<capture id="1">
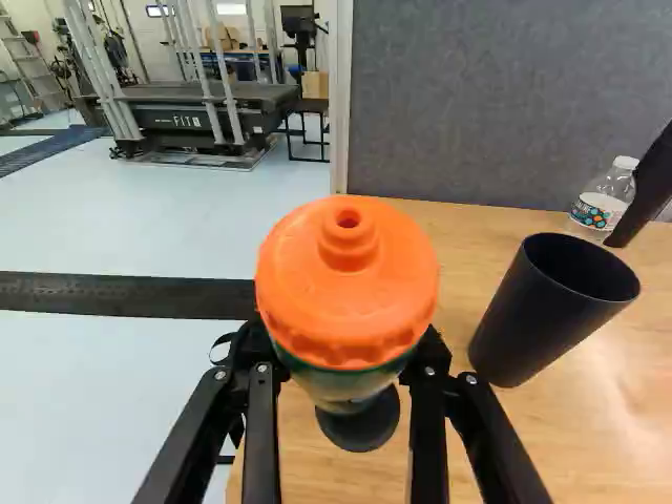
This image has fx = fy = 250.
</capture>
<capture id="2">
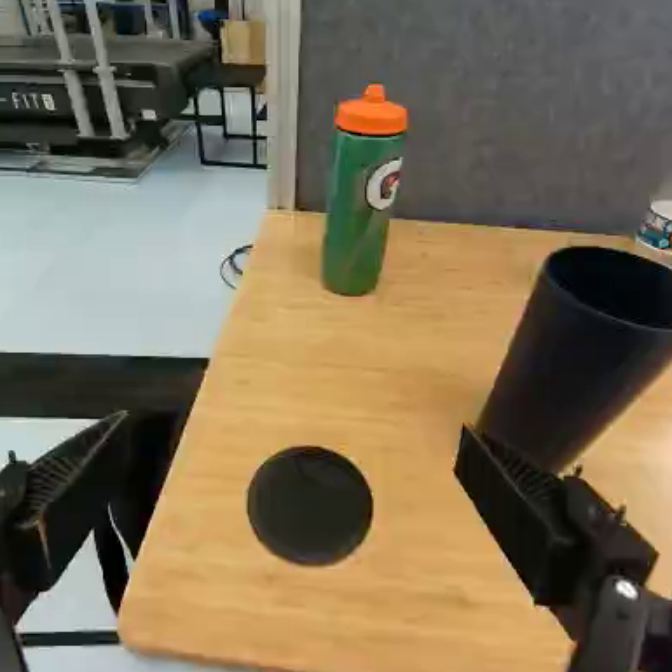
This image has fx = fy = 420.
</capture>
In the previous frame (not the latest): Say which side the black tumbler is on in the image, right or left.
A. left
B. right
B.
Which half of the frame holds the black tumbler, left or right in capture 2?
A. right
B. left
A.
